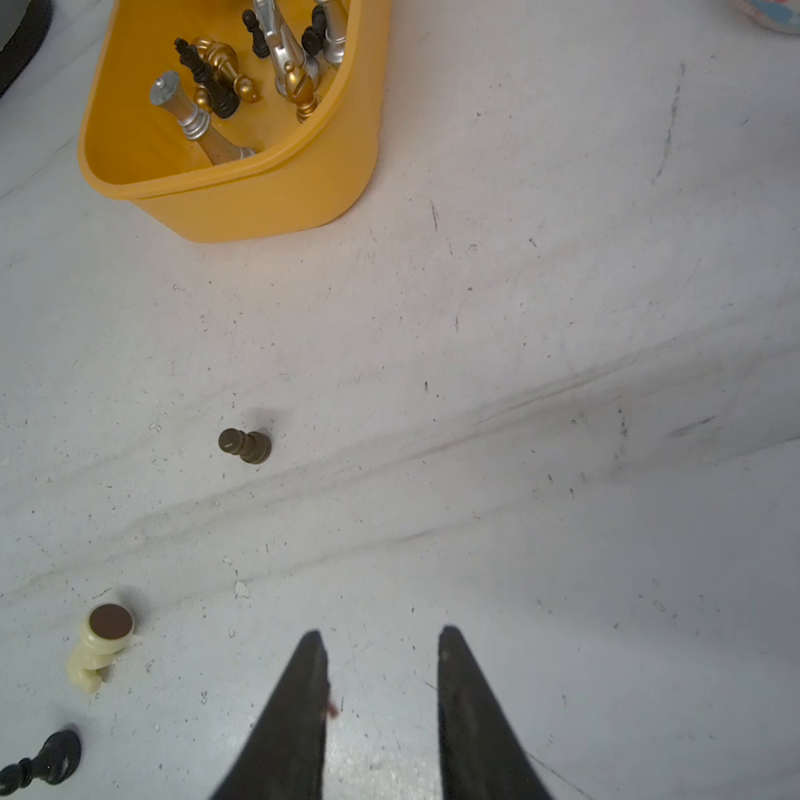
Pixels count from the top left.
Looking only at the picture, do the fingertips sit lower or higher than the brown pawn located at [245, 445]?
lower
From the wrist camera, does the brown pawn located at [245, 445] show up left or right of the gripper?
left
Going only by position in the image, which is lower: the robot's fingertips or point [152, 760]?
point [152, 760]
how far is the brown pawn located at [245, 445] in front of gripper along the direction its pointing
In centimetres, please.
12.2 cm
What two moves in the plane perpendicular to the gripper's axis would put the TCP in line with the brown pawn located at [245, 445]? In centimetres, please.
6.6 cm to the left, 2.7 cm down
